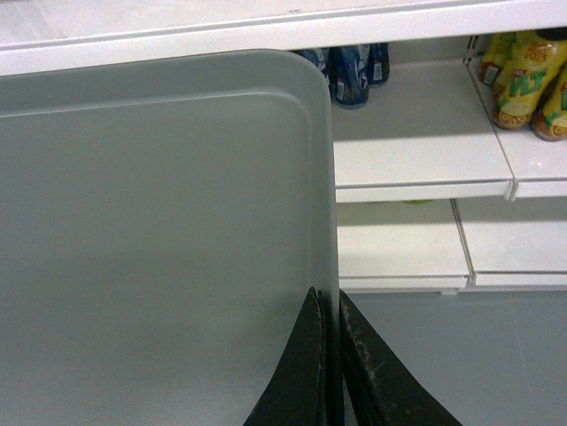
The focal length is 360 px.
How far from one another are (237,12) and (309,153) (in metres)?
0.342

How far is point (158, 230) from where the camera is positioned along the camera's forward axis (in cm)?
12.6

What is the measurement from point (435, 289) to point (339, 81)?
0.554m

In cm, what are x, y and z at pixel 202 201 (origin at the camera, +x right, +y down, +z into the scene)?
(-3.2, -0.7, 13.0)

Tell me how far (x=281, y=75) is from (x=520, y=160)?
24.85 inches

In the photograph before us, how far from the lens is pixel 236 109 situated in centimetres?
15.3

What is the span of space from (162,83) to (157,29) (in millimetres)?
309

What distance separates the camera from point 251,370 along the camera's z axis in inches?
3.84

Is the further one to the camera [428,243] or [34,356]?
[428,243]

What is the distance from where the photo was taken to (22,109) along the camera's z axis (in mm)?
180

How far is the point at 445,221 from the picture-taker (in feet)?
2.829

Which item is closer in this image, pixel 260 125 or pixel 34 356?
pixel 34 356

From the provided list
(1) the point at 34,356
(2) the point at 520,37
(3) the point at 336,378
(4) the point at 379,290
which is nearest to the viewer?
(3) the point at 336,378

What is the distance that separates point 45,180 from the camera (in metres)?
0.146

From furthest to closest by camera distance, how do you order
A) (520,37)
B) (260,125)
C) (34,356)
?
(520,37) > (260,125) > (34,356)

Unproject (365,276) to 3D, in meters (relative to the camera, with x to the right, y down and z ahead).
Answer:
(0.175, 0.129, 0.817)

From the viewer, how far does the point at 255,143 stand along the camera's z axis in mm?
143

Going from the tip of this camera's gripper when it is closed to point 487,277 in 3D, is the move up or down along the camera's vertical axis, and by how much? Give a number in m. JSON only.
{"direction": "down", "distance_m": 0.104}

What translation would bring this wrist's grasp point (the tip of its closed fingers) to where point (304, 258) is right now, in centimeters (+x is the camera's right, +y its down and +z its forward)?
(-0.4, -1.1, 1.1)

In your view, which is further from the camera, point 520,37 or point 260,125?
point 520,37

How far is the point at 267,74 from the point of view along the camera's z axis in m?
0.150

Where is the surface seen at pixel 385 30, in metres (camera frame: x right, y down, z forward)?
(0.103, -0.203, 0.377)

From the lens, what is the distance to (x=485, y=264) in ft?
2.585

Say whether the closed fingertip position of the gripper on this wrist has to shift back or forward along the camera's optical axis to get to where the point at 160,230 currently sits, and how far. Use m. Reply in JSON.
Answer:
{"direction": "forward", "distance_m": 0.024}

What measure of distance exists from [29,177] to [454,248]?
83.9 cm

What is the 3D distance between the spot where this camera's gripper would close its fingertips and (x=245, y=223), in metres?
0.039
